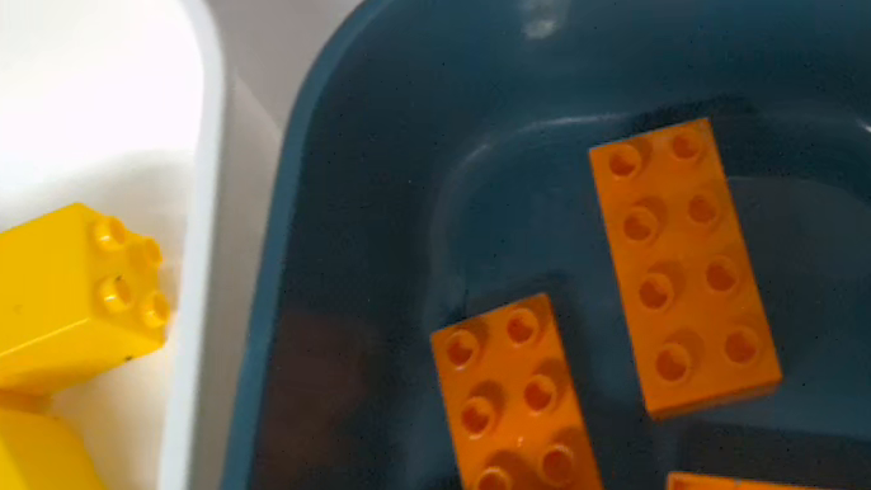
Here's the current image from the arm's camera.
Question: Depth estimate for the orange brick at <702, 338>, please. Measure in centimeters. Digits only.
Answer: 20.0

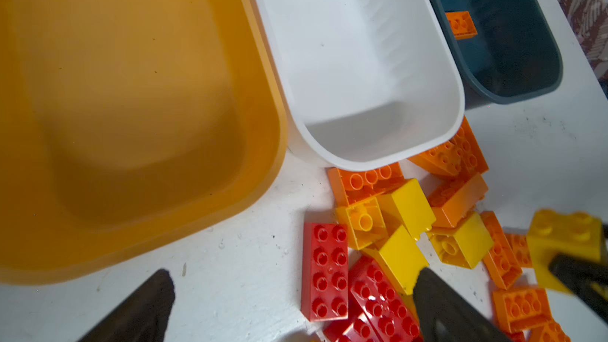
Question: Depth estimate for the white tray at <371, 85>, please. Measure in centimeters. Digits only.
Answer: 26.6

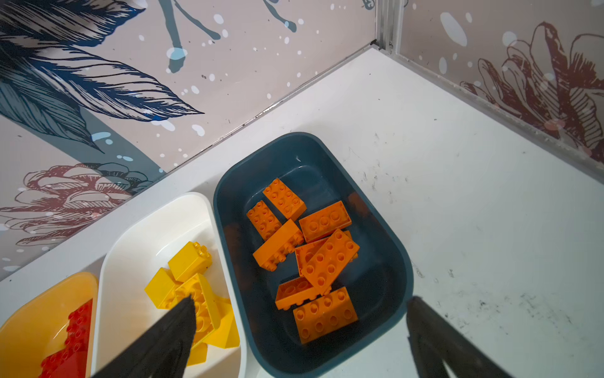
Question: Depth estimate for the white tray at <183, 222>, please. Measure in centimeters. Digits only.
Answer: 32.6

